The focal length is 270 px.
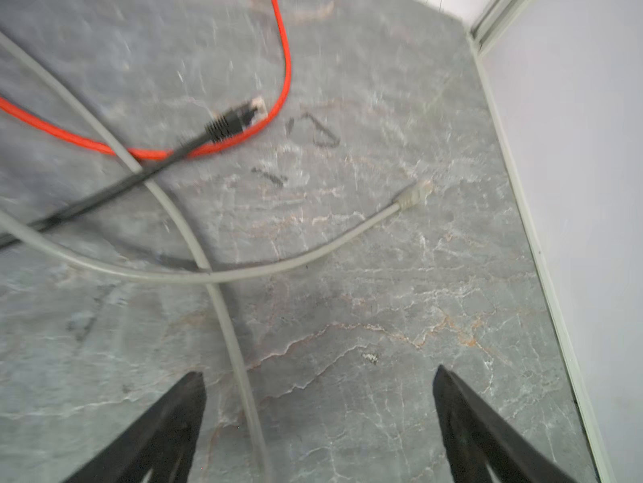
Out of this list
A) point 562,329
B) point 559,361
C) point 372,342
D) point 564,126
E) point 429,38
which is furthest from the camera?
point 429,38

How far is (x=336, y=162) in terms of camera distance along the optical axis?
0.770ft

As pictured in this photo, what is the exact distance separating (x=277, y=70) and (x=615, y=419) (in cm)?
44.7

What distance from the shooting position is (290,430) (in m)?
0.157

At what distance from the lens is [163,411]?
0.081 metres

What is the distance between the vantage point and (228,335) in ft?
0.510

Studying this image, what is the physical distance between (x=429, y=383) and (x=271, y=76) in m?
0.270

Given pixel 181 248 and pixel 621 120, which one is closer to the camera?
pixel 181 248

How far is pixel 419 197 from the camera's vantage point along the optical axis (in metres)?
0.241

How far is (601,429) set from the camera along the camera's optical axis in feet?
0.902

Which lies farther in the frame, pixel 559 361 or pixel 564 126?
pixel 564 126

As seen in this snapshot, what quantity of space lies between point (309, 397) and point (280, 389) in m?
0.019

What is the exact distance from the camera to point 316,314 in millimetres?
184

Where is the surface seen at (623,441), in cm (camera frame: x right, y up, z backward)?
(28.0, -17.3, -26.0)

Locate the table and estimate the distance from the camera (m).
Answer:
[388,313], 0.202 m

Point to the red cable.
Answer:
(288, 63)

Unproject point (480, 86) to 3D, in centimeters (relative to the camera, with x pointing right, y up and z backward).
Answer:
(21.3, 19.6, -36.0)

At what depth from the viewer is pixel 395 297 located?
20.8 cm

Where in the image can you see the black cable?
(97, 200)

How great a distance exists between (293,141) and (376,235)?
0.335ft
